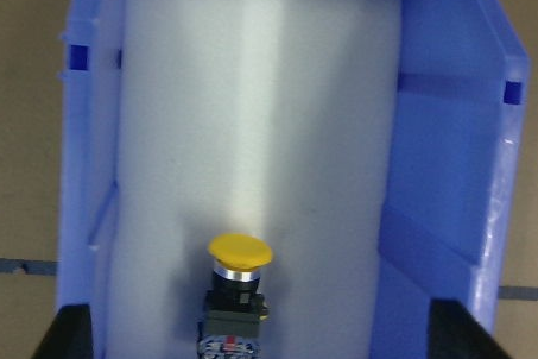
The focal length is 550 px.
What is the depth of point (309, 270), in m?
0.36
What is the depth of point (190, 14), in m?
0.34
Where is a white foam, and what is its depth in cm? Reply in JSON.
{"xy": [259, 80], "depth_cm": 34.5}
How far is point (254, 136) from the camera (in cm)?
34.7
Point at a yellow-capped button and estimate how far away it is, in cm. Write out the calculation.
Pixel: (241, 252)
Endpoints: (209, 252), (271, 252)
Apparent span = 271 - 209 = 62 px
Physical span ≈ 3.8 cm
Depth = focal length · physical span / apparent span = 550 · 3.8 / 62 = 33.7 cm
